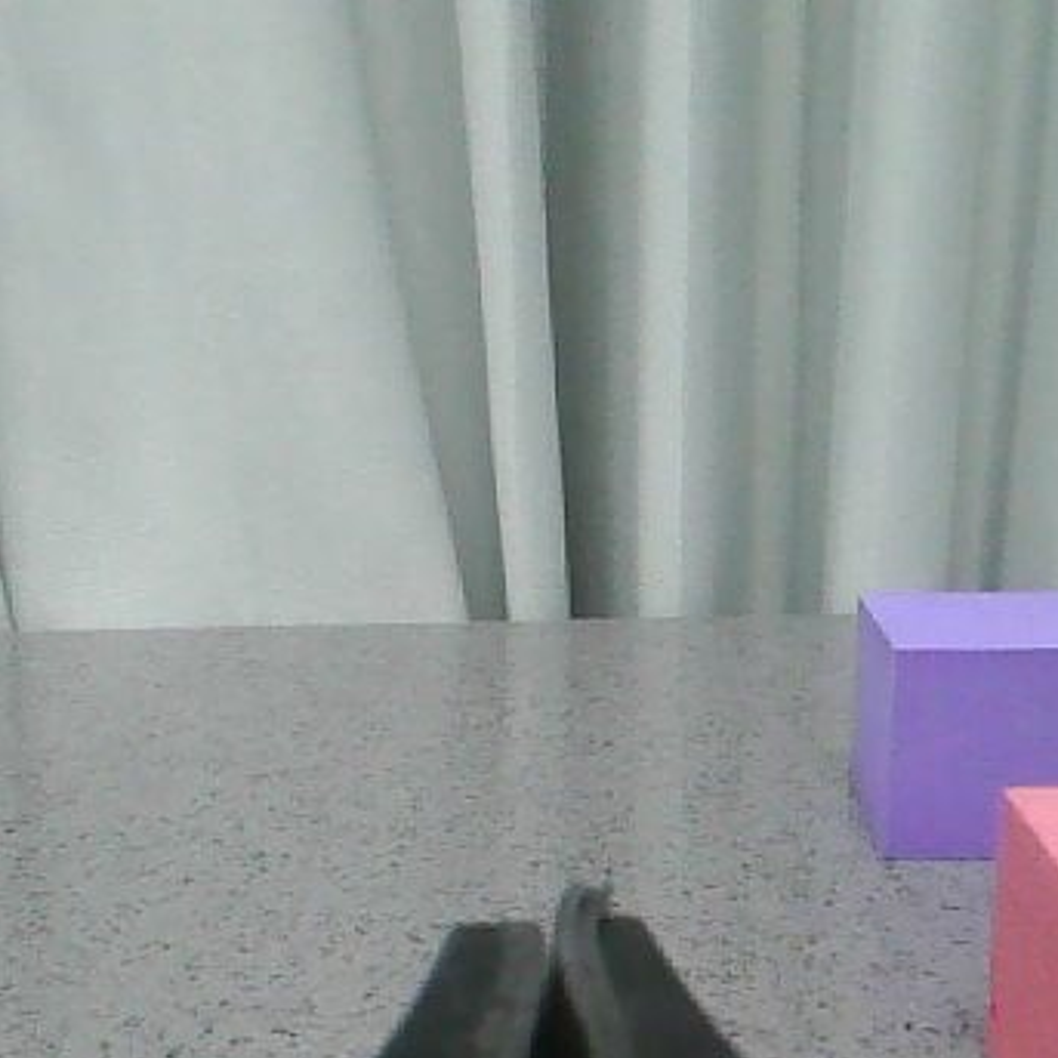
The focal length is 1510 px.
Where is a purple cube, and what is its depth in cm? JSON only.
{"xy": [988, 692], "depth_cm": 39.6}
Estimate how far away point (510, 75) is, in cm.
60.0
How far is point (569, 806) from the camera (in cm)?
45.2
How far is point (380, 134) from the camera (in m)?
0.63
